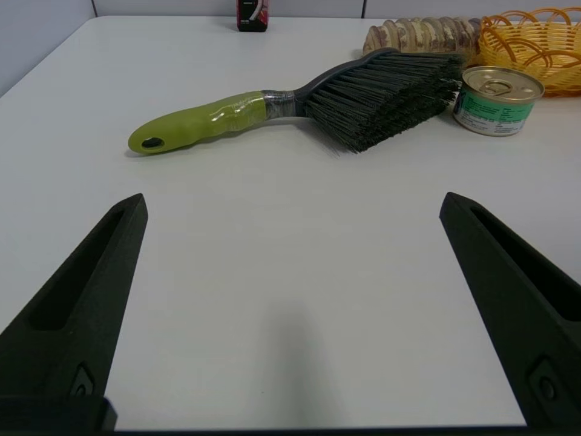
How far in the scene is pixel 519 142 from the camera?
0.347 m

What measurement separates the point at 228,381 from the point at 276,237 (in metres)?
0.097

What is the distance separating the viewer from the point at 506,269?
0.303 ft

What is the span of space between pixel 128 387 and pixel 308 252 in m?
0.122

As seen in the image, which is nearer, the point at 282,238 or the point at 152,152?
the point at 282,238

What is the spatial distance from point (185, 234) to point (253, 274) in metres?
0.055

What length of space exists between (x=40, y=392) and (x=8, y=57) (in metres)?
0.476

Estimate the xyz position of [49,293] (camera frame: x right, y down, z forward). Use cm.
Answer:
(-5.1, 1.6, 7.9)

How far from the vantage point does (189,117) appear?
30.9cm

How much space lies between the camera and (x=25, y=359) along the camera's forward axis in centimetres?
6.5

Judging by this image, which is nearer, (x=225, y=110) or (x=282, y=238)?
(x=282, y=238)

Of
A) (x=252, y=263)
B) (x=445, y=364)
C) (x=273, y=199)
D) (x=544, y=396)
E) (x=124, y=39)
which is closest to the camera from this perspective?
(x=544, y=396)

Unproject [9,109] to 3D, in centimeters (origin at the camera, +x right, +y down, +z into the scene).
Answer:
(-27.5, -10.6, 36.6)

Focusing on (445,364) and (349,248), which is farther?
(349,248)

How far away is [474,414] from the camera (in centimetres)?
17.2

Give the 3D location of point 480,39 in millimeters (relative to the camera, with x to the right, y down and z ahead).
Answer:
(197, -185, 415)

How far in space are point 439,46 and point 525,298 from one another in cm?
42.5

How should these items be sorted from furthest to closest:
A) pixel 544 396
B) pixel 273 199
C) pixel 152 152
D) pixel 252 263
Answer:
pixel 152 152 > pixel 273 199 > pixel 252 263 > pixel 544 396

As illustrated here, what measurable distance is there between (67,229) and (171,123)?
11.3 cm

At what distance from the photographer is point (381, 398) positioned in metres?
0.175

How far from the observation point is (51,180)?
28.4cm

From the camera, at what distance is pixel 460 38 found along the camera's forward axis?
0.439 m

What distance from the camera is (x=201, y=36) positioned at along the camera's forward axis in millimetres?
530
